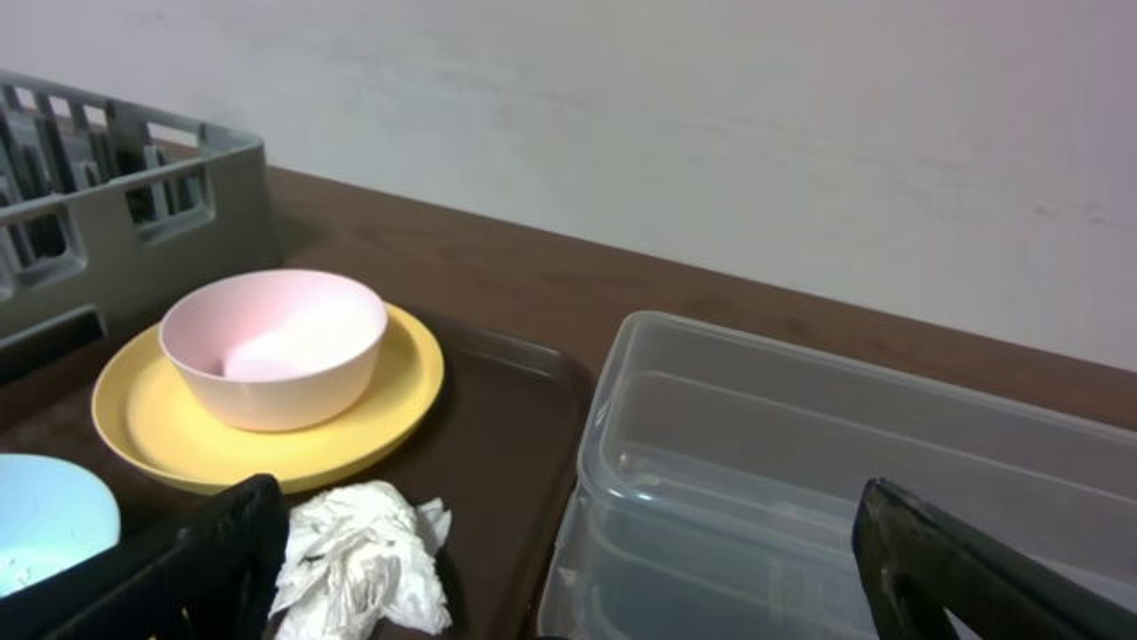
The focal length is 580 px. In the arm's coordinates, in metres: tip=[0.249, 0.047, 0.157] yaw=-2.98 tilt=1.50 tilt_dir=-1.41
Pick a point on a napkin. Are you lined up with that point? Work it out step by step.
Napkin: pixel (357, 578)
Where the gripper would land if lowered straight down: below the picture
Gap right in the picture ~ -0.068 m
Gap up in the picture ~ 0.081 m
Picture right, in the arm's axes = (cos(yaw), sin(yaw)) = (cos(-2.98), sin(-2.98)) = (-0.987, -0.161)
Picture up, in the arm's axes = (-sin(yaw), cos(yaw)) = (0.161, -0.987)
Move = gap right * picture right + gap up * picture up = -0.068 * (-0.987, -0.161) + 0.081 * (0.161, -0.987) = (0.080, -0.069) m
New position = tip + move = (0.249, 0.047) + (0.080, -0.069) = (0.329, -0.022) m
Length of the move = sqrt(0.080**2 + (-0.069)**2) = 0.106 m
Lined up (within 0.02 m)? 0.106 >= 0.02, so no
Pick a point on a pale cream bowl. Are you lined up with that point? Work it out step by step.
Pale cream bowl: pixel (270, 336)
Where the gripper would land if lowered straight down: below the picture
Gap right in the picture ~ -0.176 m
Gap up in the picture ~ 0.244 m
Picture right, in the arm's axes = (cos(yaw), sin(yaw)) = (cos(-2.98), sin(-2.98)) = (-0.987, -0.161)
Picture up, in the arm's axes = (-sin(yaw), cos(yaw)) = (0.161, -0.987)
Move = gap right * picture right + gap up * picture up = -0.176 * (-0.987, -0.161) + 0.244 * (0.161, -0.987) = (0.213, -0.212) m
New position = tip + move = (0.249, 0.047) + (0.213, -0.212) = (0.462, -0.165) m
Length of the move = sqrt(0.213**2 + (-0.212)**2) = 0.301 m
Lined up (within 0.02 m)? 0.301 >= 0.02, so no
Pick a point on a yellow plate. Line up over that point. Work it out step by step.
Yellow plate: pixel (199, 454)
Where the gripper would land if lowered straight down: below the picture
Gap right in the picture ~ -0.173 m
Gap up in the picture ~ 0.155 m
Picture right, in the arm's axes = (cos(yaw), sin(yaw)) = (cos(-2.98), sin(-2.98)) = (-0.987, -0.161)
Picture up, in the arm's axes = (-sin(yaw), cos(yaw)) = (0.161, -0.987)
Move = gap right * picture right + gap up * picture up = -0.173 * (-0.987, -0.161) + 0.155 * (0.161, -0.987) = (0.196, -0.125) m
New position = tip + move = (0.249, 0.047) + (0.196, -0.125) = (0.445, -0.078) m
Length of the move = sqrt(0.196**2 + (-0.125)**2) = 0.232 m
Lined up before the move (within 0.02 m)? 0.232 >= 0.02, so no
